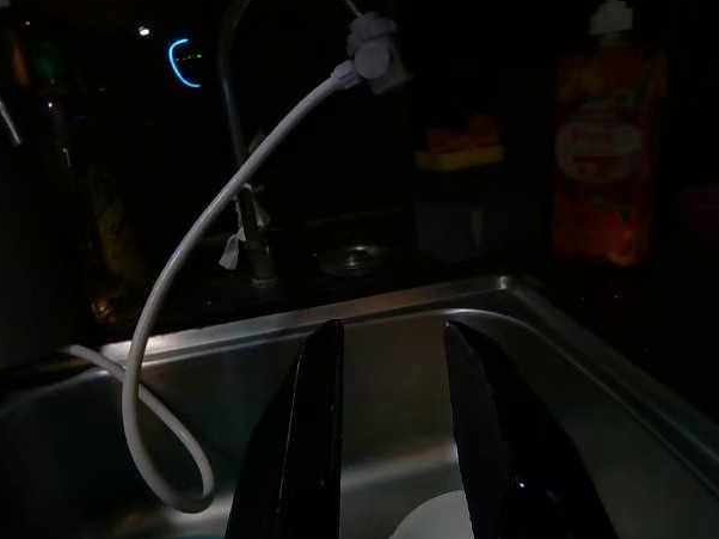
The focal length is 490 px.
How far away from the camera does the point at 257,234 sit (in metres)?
0.483

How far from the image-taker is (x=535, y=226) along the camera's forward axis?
0.536m

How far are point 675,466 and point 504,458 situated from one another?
294mm

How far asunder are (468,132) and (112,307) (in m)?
0.415

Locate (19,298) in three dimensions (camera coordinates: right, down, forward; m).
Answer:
(-0.299, 0.025, 0.417)

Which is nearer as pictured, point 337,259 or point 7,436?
point 7,436

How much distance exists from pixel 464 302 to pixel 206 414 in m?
0.289

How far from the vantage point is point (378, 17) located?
0.382 m

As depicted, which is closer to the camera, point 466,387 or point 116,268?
point 466,387

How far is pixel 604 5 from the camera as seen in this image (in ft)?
1.366

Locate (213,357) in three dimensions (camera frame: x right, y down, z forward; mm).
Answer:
(-147, 88, 480)

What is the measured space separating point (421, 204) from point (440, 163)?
0.199ft

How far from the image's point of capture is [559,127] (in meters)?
0.456

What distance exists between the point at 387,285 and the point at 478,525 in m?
0.442

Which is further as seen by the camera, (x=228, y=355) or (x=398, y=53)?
(x=228, y=355)

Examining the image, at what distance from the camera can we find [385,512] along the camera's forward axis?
486mm

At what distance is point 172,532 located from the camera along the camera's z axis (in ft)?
1.595

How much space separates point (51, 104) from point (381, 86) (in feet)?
0.989

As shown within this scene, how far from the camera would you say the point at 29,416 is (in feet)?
1.436

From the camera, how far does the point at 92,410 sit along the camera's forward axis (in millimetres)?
461

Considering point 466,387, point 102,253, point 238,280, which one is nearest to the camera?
point 466,387

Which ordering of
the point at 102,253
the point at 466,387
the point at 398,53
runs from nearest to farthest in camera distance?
the point at 466,387, the point at 398,53, the point at 102,253

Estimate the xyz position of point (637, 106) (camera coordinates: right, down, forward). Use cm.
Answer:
(23.8, -13.9, 41.2)
